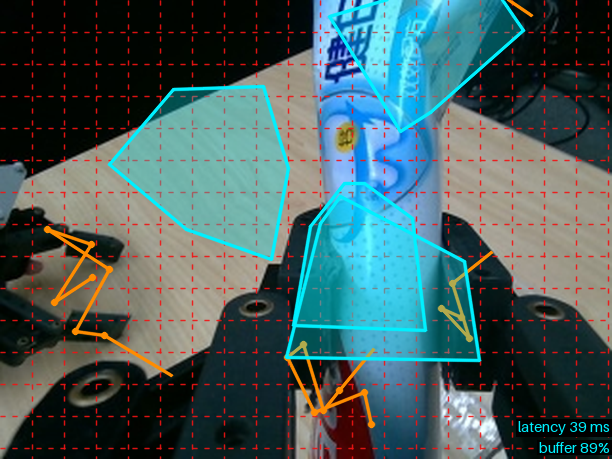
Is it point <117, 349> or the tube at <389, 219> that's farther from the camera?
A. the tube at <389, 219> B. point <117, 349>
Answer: B
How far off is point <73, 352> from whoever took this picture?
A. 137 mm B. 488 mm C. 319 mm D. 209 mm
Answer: C
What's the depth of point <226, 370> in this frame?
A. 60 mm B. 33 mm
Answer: A
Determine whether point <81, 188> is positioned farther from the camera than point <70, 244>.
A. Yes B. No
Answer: A
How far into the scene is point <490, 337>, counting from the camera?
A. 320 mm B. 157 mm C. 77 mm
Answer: C
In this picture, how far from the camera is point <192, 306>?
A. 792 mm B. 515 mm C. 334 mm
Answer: C
